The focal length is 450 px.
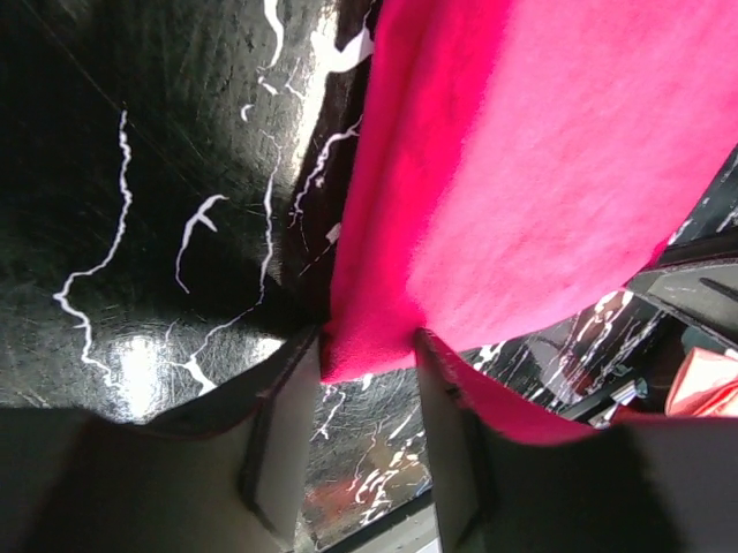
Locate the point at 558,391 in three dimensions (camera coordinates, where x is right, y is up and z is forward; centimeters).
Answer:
(17.5, -10.3, 41.7)

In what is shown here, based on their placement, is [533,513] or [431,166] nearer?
[533,513]

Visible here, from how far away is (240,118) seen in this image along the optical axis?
0.093 meters

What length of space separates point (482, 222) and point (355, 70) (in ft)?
0.216

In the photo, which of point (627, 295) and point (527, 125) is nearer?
point (527, 125)

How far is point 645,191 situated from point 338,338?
0.514 ft

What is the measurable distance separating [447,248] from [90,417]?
0.388 feet

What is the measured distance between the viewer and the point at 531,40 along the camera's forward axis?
10.8 cm

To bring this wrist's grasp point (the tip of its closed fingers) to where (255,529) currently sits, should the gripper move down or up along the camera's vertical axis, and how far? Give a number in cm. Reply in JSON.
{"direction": "down", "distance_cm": 2.2}

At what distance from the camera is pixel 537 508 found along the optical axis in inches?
1.88

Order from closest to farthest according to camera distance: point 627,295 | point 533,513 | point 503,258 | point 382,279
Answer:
point 533,513 < point 382,279 < point 503,258 < point 627,295

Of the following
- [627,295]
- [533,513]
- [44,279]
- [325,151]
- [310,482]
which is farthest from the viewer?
[627,295]

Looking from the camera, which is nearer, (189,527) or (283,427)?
(189,527)

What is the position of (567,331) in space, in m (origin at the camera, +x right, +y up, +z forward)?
(0.139, -0.036, 0.315)

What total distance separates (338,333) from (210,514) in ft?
0.279

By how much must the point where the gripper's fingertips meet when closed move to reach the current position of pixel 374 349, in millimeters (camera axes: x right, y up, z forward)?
(3, -4, 4)

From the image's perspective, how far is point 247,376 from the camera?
0.322ft

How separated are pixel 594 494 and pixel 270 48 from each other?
0.295 ft

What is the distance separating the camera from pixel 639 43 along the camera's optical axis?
0.437 feet

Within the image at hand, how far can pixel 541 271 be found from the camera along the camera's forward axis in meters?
0.187

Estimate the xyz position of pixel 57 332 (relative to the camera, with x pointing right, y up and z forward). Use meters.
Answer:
(-0.069, -0.011, 0.098)

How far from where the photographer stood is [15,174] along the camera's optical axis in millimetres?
76

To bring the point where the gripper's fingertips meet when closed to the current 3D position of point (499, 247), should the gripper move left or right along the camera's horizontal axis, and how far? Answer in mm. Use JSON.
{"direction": "right", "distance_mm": 48}

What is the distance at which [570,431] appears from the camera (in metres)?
0.064

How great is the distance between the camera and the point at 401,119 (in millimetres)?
107

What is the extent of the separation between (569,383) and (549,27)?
379 millimetres

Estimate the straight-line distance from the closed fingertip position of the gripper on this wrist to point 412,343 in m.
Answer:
0.024
